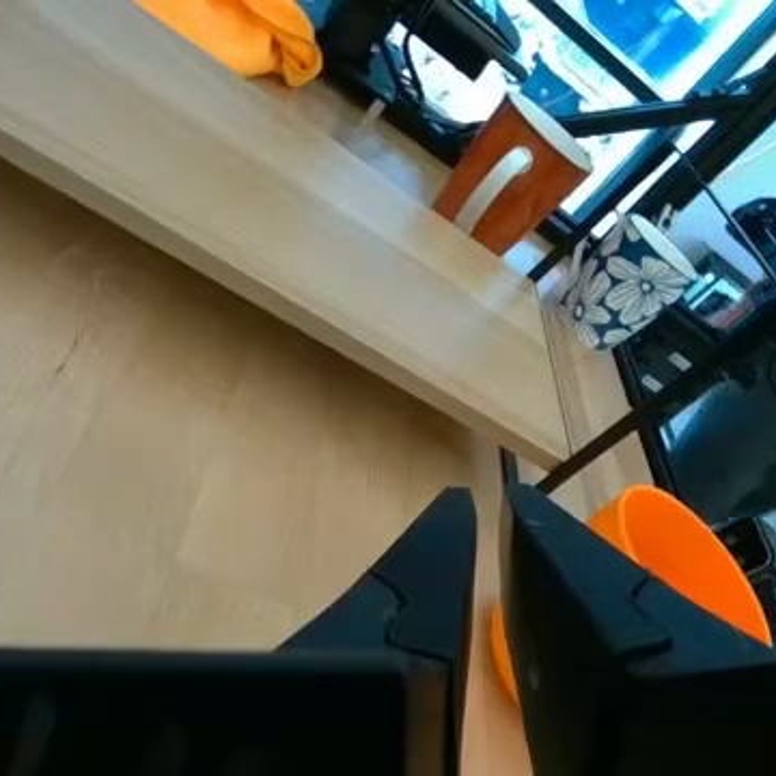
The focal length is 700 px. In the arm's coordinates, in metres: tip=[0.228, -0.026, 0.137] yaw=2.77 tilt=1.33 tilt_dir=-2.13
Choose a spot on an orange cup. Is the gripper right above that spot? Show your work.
Orange cup: at (645, 520)
Where the gripper would land: below the image
Offset right in the image ≈ 0.161 m
Offset up in the image ≈ 0.140 m
Image right, in the arm's axes = (cos(yaw), sin(yaw)) = (cos(2.77), sin(2.77)) = (-0.932, 0.363)
Image up, in the arm's axes = (-sin(yaw), cos(yaw)) = (-0.363, -0.932)
Move = offset right * image right + offset up * image up = 0.161 * (-0.932, 0.363) + 0.140 * (-0.363, -0.932) = (-0.201, -0.072) m
New position = tip + move = (0.228, -0.026) + (-0.201, -0.072) = (0.027, -0.098) m
Distance to move = sqrt((-0.201)^2 + (-0.072)^2) = 0.214 m
Lined up (within 0.02 m)? 0.214 >= 0.02, so no
